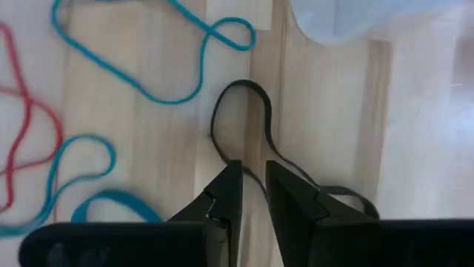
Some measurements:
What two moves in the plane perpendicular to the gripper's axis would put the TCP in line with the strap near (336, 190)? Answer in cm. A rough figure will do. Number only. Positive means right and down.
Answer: (6, 4)
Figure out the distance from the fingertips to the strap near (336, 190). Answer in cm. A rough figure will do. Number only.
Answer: 9
